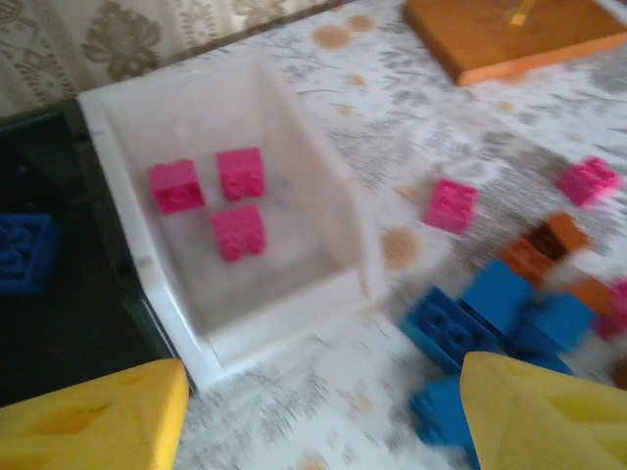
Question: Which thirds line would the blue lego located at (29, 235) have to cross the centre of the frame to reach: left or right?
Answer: right

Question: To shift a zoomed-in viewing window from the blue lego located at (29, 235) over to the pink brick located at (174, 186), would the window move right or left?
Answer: right

